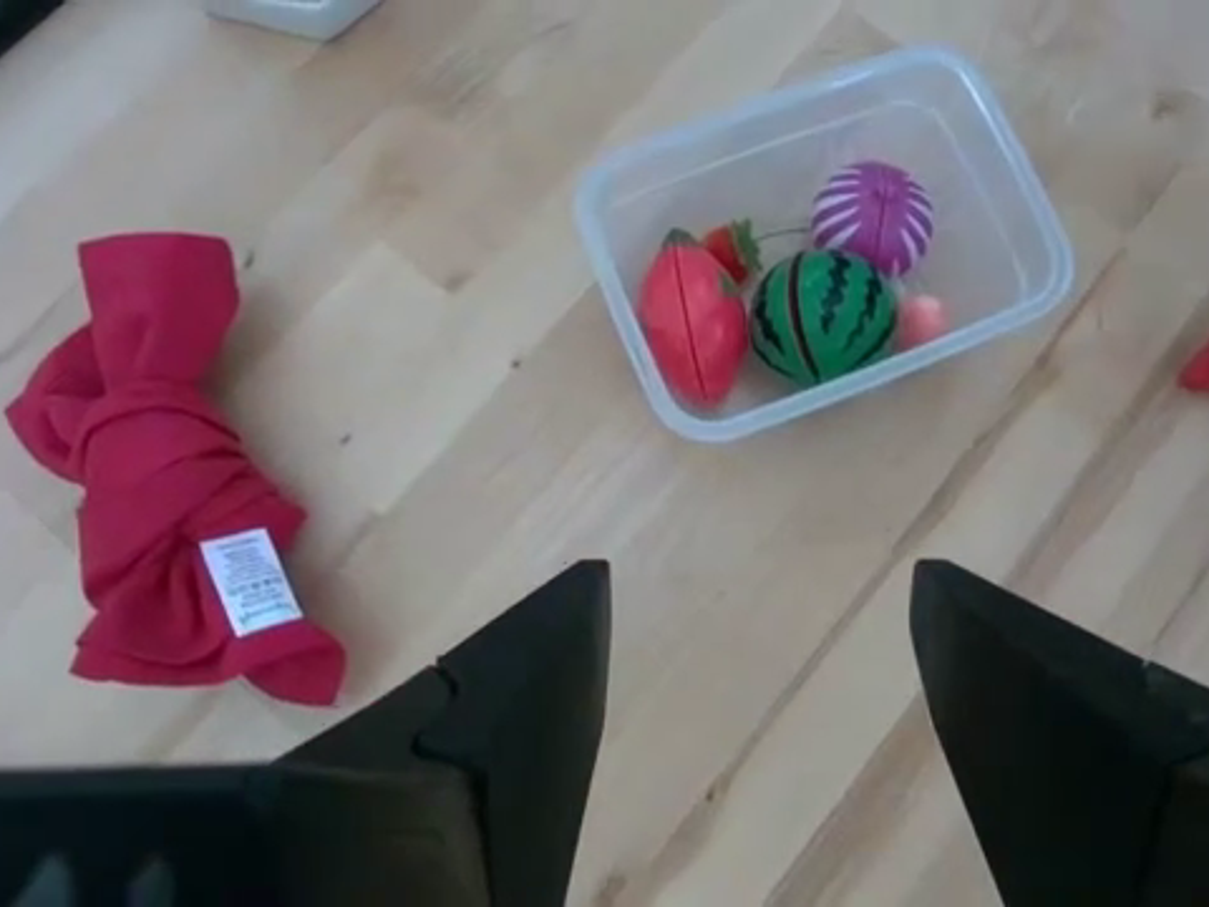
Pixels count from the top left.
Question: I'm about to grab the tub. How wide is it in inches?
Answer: 4.8 in

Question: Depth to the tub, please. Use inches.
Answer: 14.5 in

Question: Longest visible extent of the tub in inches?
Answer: 6.8 in

